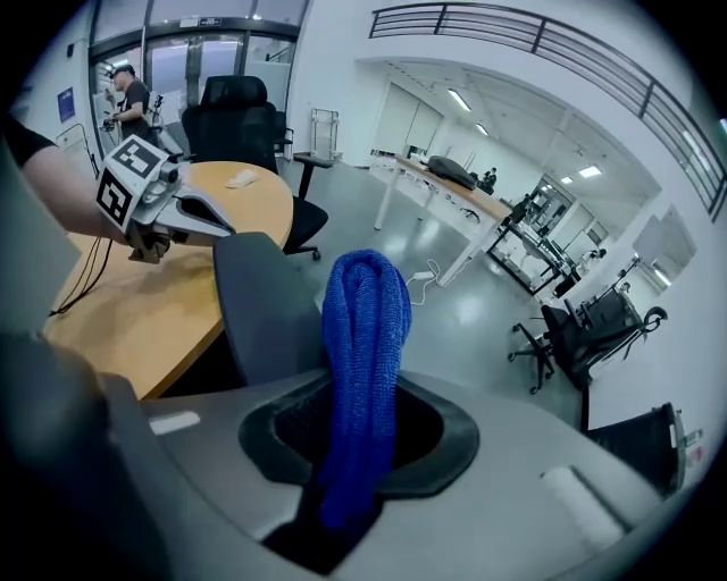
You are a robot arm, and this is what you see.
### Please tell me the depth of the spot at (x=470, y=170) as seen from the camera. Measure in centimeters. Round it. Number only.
518

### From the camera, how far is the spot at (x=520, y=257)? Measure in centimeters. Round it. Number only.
216

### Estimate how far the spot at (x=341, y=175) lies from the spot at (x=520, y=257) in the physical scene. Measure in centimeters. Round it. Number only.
348

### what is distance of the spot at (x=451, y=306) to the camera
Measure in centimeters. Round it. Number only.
135

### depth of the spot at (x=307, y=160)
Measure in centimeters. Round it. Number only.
80

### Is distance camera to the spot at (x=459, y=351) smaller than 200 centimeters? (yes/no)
Yes

